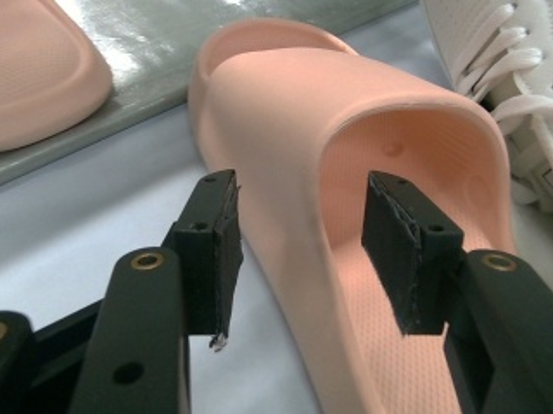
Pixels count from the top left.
Prompt: Check whether the distance from the camera to the point at [128, 171] is below 240 millimetres.
A) Yes B) No
Response: A

Prompt: Who is nearer to the camera, the point at [329, 23] or the point at [479, 142]?
A) the point at [329, 23] B) the point at [479, 142]
Response: B

Prompt: Is the point at [318, 228] at less than 47 millimetres from the camera?
A) No B) Yes
Response: A

Prompt: Compute the depth of the point at [531, 111] in camera coordinates.
A) 136 millimetres B) 73 millimetres C) 21 millimetres D) 39 millimetres
Response: A

Prompt: Need depth of the point at [177, 126] from the camera.
A) 445 millimetres B) 203 millimetres
Response: B

